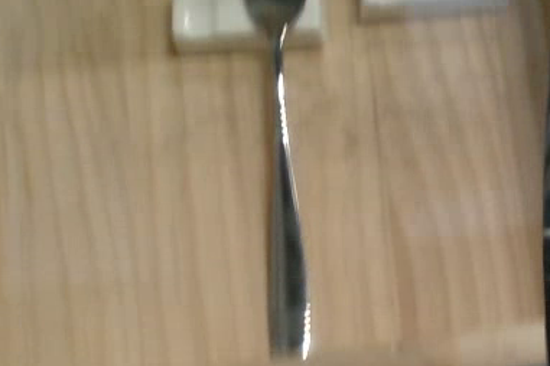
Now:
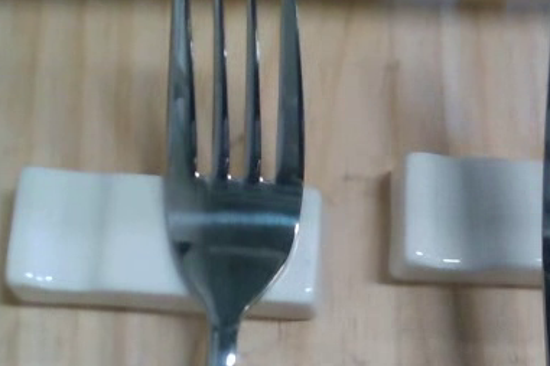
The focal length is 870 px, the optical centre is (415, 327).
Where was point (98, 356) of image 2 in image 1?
[219, 77]
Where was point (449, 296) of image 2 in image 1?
[394, 26]
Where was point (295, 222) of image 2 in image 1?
out of view
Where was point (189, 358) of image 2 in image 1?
[263, 73]
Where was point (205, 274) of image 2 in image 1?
[263, 19]
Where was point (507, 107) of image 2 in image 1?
out of view
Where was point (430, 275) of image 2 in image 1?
[379, 12]
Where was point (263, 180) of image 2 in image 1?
out of view
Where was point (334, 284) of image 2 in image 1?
[332, 28]
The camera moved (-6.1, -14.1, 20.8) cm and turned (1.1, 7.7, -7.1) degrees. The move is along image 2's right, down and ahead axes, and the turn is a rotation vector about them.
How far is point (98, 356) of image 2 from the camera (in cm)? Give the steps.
In image 1: (219, 77)
Lens distortion: small
Without the rotation = (219, 77) rotated by (-1.1, -7.7, 7.1) degrees = (126, 55)
Shift in y = 55 − 356 = -301 px
Pixels from centre = 55 − 327 = -272 px
Depth = (focal length × move down − pixels from centre × move ahead) / shift = (870 × (-14.1) − (-272) × 20.8) / (-301) = (-12267 − (-5657.6)) / (-301) = -6609.4 / (-301) = 22.0 cm
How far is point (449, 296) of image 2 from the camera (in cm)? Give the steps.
In image 1: (394, 26)
Lens distortion: small
Without the rotation = (394, 26) rotated by (-1.1, -7.7, 7.1) degrees = (313, 34)
Shift in y = 34 − 296 = -262 px
Pixels from centre = 34 − 327 = -293 px
Depth = (focal length × move down − pixels from centre × move ahead) / shift = (870 × (-14.1) − (-293) × 20.8) / (-262) = (-12267 − (-6094.4)) / (-262) = -6172.6 / (-262) = 23.6 cm
